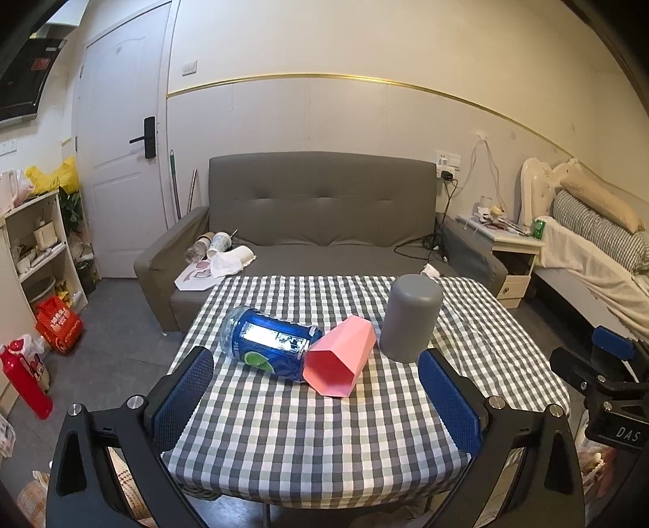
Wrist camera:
Along the viewing direction, how far away is the spot at (375,95)? Reply in plain English. -> The spot at (375,95) sits 39.8 inches from the camera.
The spot at (321,399) vs the spot at (136,357): is the first one farther from the camera? (yes/no) -> no
please estimate depth for the spot at (221,340)
Reply in plain English. -> The range from the camera to the spot at (221,340) is 11.0 inches.
Would you say the spot at (370,197) lies more than 100 inches from where the camera is? (yes/no) -> no
Camera distance of the spot at (211,278)? Reply in plain English. -> From the lens, the spot at (211,278) is about 35.8 inches away.
